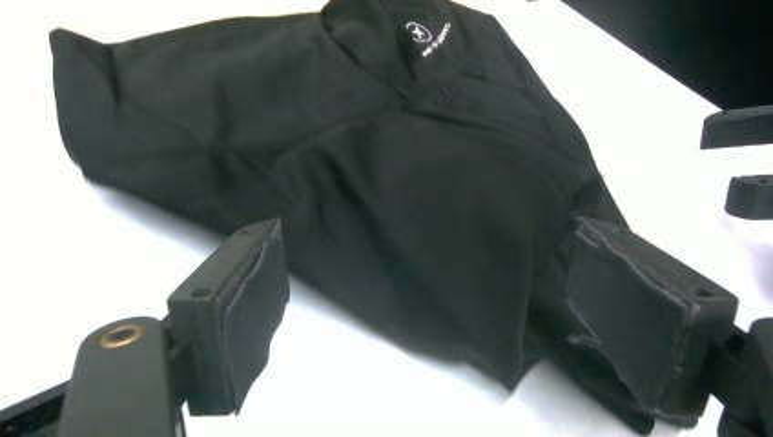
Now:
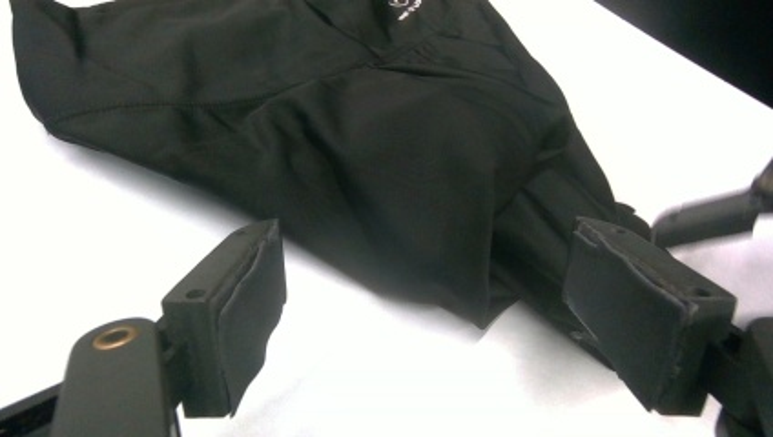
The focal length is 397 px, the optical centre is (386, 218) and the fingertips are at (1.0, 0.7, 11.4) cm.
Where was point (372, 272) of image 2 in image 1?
[398, 324]
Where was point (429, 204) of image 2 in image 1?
[461, 263]
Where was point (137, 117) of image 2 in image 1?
[173, 163]
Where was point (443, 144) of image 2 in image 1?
[476, 202]
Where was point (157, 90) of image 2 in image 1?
[191, 133]
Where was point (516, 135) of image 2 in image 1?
[548, 194]
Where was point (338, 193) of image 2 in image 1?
[369, 248]
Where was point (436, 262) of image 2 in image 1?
[466, 319]
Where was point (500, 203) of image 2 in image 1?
[535, 268]
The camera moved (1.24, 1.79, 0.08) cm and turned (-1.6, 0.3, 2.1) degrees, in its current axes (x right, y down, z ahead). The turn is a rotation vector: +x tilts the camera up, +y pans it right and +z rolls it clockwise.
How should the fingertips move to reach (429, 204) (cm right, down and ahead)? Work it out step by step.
Same point in image 1: (461, 263)
Lens distortion: small
Corrected for the turn = (461, 263) rotated by (1.6, -0.3, -2.1) degrees = (460, 249)
Parallax in y = 249 - 204 = 45 px
Pixels from centre = 249 - 218 = 31 px
Depth = (focal length * move down - pixels from centre * move ahead) / parallax = (397 * 1.79 - 31 * 0.08) / 45 = (710.63 - 2.48) / 45 = 708.15 / 45 = 15.7 cm
Right of the camera = (x - centre x) * depth / focal length = (429 - 386) * 15.7 / 397 = 1.7 cm
Down from the camera = (y - centre y) * depth / focal length = (204 - 218) * 15.7 / 397 = -0.6 cm
Offset = (right, down, depth) - fingertips = (1.7, -0.6, 15.7) - (1.0, 0.7, 11.4) = (0.7, -1.3, 4.3) cm
Between the fingers? no
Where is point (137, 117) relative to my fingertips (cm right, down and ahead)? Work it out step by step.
Same point in image 1: (173, 163)
Lens distortion: small
Corrected for the turn = (173, 163) rotated by (1.6, -0.3, -2.1) degrees = (167, 159)
Parallax in y = 159 - 117 = 42 px
Pixels from centre = 159 - 218 = -59 px
Depth = (focal length * move down - pixels from centre * move ahead) / parallax = (397 * 1.79 - (-59) * 0.08) / 42 = (710.63 - (-4.72)) / 42 = 715.35 / 42 = 17.0 cm
Right of the camera: about -10.8 cm
Down from the camera: about -4.4 cm
Offset = (right, down, depth) - fingertips = (-10.8, -4.4, 17.0) - (1.0, 0.7, 11.4) = (-11.8, -5.1, 5.6) cm
Between the fingers? no
